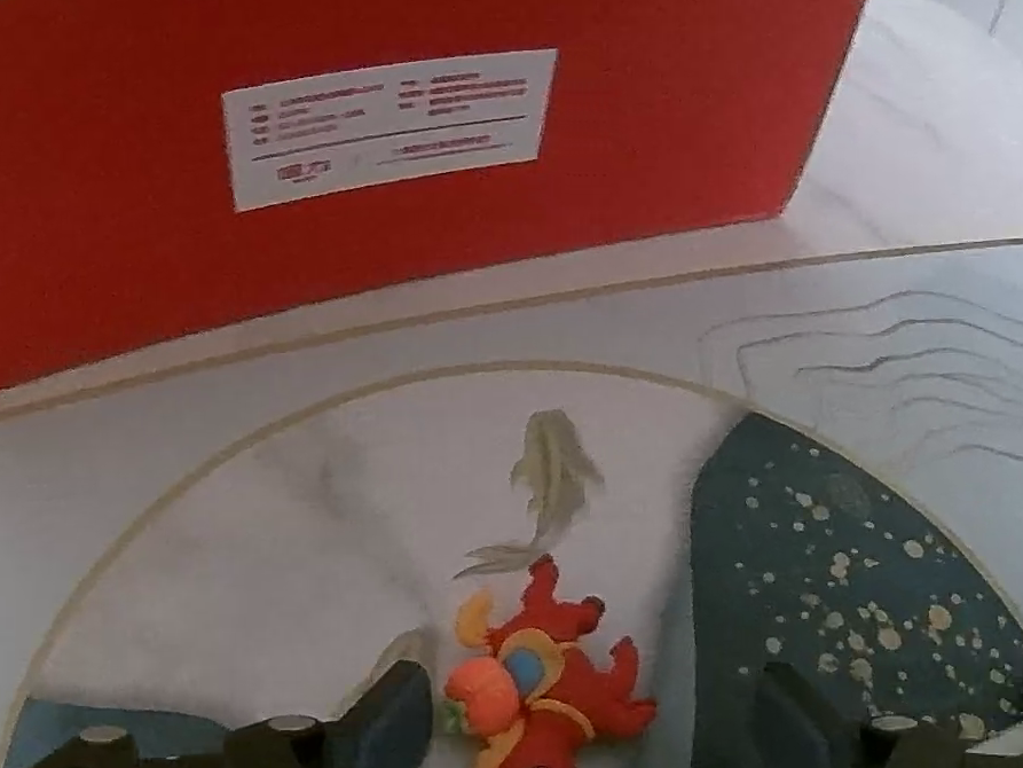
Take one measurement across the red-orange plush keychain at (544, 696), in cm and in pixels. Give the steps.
True size ≈ 3.6 cm
Edge pixels: (465, 724), (639, 664)
Size in the image = sqrt((639 - 465)^2 + (724 - 664)^2) = 184 px
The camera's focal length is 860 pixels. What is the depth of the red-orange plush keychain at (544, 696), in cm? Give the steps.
Depth = focal length * true size / size in the image = 860 * 3.6 / 184 = 16.8 cm
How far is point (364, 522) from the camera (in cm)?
19.0
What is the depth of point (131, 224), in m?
0.177
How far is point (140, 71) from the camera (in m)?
0.147
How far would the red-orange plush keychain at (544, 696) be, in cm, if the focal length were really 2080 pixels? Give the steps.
Depth = focal length * true size / size in the image = 2080 * 3.6 / 184 = 40.7 cm
